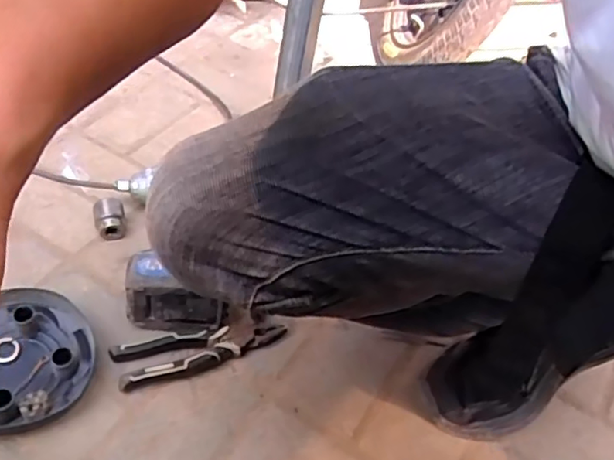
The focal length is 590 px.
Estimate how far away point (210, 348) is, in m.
0.647
